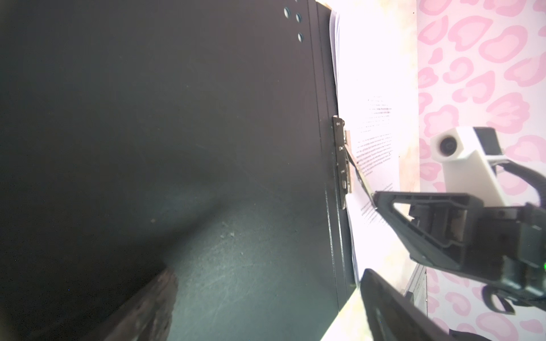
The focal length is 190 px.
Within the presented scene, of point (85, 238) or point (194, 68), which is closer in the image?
point (85, 238)

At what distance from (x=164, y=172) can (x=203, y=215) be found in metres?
0.030

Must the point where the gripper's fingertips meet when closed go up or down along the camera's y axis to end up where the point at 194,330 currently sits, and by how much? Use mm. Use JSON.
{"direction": "down", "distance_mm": 32}

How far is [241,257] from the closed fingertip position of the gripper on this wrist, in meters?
0.036

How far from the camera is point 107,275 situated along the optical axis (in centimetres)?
8.0

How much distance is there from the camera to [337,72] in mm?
206

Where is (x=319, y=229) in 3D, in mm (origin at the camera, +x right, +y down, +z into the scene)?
(51, 54, 188)

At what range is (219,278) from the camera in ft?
0.377

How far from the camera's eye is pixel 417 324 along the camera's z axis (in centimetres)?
6.1

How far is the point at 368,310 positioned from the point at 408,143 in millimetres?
460

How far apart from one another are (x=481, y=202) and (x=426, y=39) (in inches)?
23.24

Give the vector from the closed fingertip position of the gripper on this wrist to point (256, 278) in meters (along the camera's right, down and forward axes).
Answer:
(-0.007, 0.020, 0.040)

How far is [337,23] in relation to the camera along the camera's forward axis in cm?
21.2

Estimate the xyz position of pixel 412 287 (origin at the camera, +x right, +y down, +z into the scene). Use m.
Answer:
(0.353, 0.265, 0.462)

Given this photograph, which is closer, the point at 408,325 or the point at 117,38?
the point at 408,325

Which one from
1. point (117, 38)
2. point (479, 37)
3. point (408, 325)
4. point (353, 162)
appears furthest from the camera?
point (479, 37)

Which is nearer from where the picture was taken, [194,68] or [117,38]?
[117,38]

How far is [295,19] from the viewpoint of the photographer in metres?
0.164

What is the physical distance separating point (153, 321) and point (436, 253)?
0.220 m

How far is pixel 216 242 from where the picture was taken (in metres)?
0.113

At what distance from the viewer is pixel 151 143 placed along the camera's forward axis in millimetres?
91

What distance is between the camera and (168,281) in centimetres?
8.7

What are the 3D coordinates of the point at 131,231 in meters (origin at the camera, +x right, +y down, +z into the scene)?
(-0.061, 0.026, 0.086)

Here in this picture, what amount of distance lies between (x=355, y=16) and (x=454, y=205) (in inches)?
9.14

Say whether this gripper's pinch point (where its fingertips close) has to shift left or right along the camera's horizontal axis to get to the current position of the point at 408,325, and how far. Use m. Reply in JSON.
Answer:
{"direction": "right", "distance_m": 0.047}

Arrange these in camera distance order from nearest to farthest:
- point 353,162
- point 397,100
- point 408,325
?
1. point 408,325
2. point 353,162
3. point 397,100

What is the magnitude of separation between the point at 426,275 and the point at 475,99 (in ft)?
1.611
